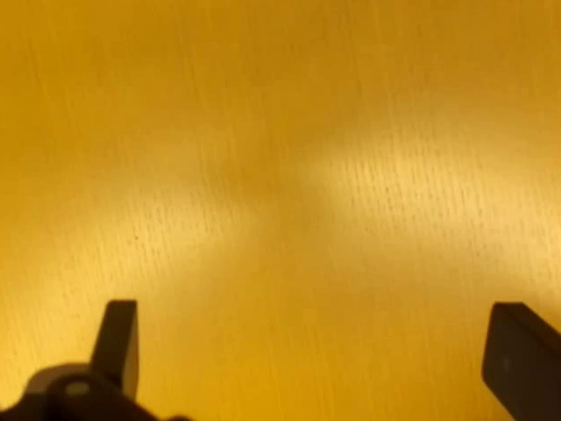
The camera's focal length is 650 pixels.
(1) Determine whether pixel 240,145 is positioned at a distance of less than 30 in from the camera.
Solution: yes
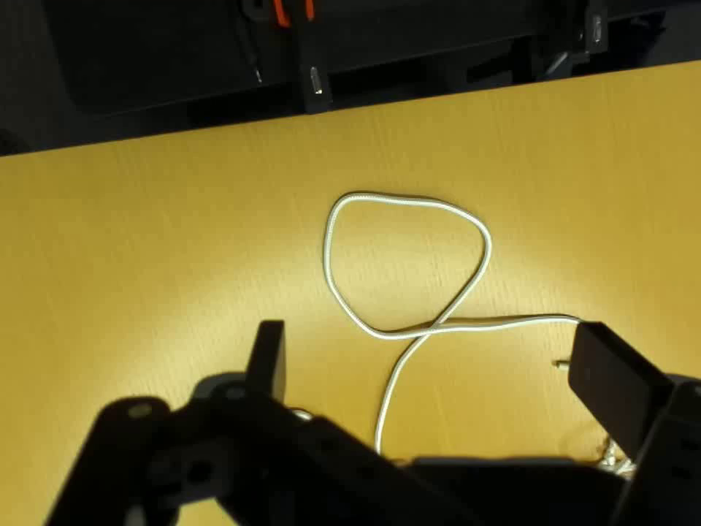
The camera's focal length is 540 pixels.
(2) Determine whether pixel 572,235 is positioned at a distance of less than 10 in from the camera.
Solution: no
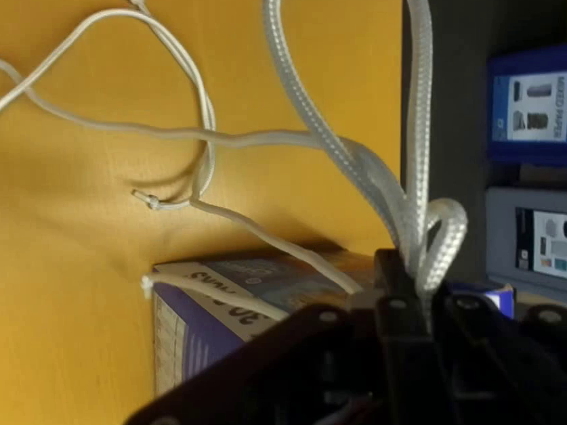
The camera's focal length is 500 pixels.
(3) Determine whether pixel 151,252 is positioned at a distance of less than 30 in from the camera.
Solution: yes
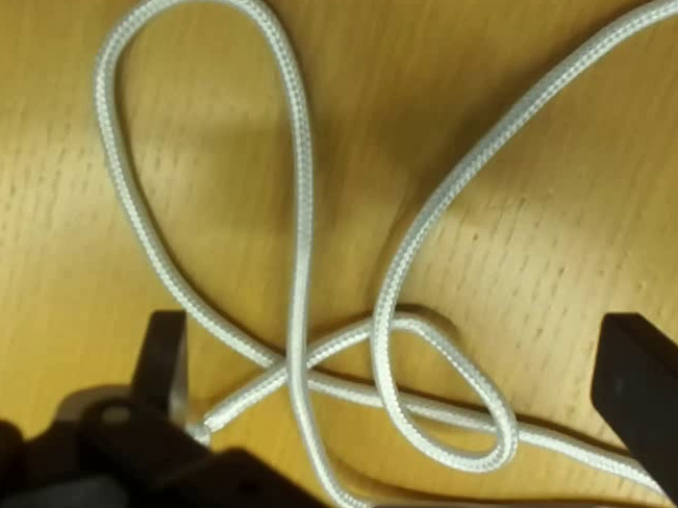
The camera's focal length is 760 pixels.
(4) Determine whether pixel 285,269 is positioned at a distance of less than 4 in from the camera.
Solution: no
